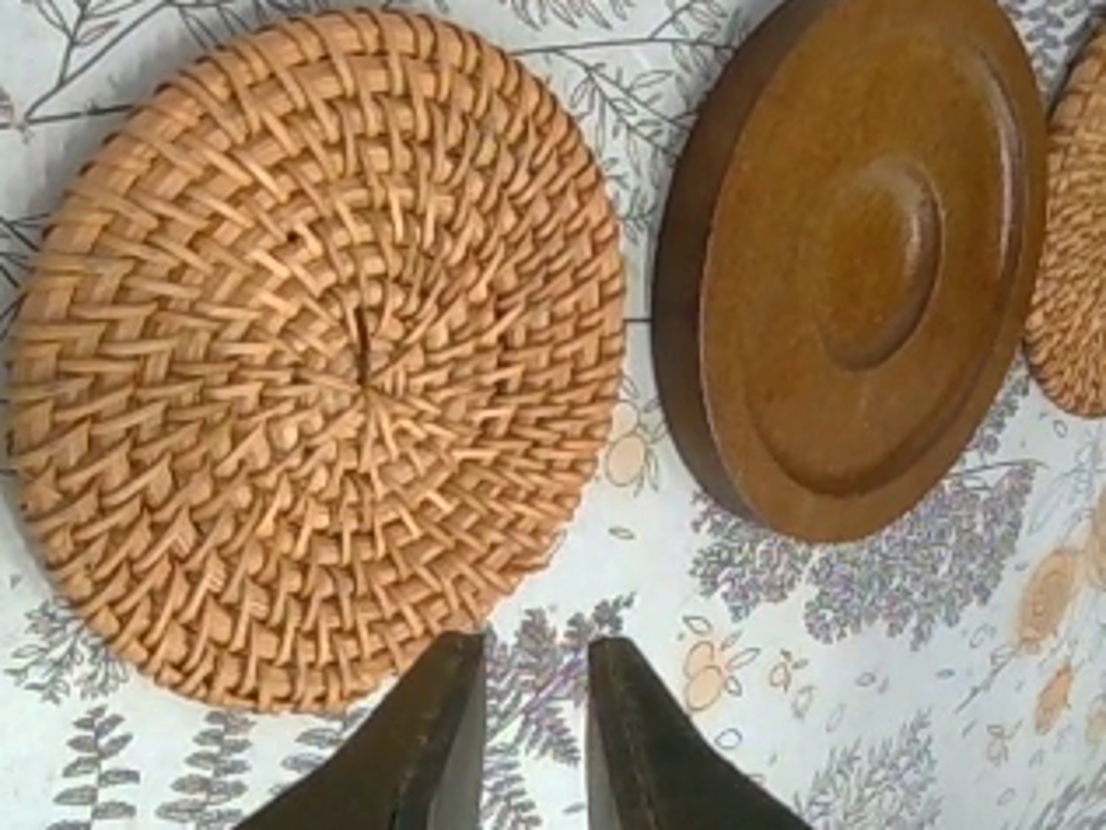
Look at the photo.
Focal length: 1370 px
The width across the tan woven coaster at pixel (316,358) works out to 9.6 cm.
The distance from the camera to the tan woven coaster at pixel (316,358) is 18.4 cm.
